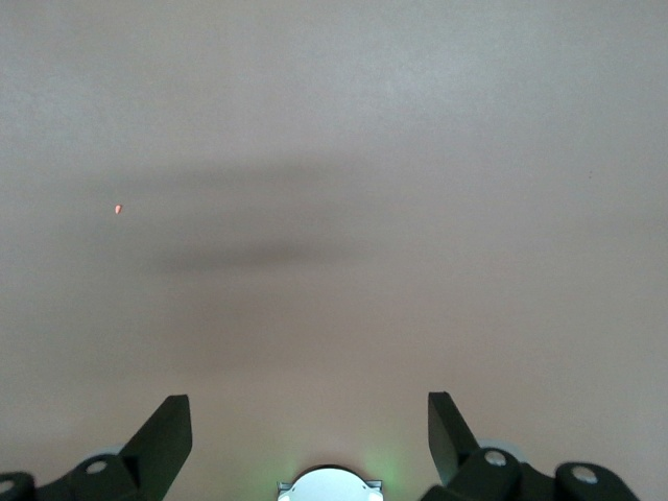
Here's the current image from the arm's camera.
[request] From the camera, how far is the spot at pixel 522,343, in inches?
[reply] The camera is 24.8 inches from the spot at pixel 522,343.
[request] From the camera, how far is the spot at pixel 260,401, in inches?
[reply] The camera is 26.4 inches from the spot at pixel 260,401.
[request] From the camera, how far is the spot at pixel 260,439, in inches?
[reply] The camera is 27.4 inches from the spot at pixel 260,439.
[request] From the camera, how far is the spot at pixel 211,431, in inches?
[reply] The camera is 27.2 inches from the spot at pixel 211,431.
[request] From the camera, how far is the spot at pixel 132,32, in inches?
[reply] The camera is 19.6 inches from the spot at pixel 132,32.
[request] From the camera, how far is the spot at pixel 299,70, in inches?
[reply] The camera is 20.0 inches from the spot at pixel 299,70.
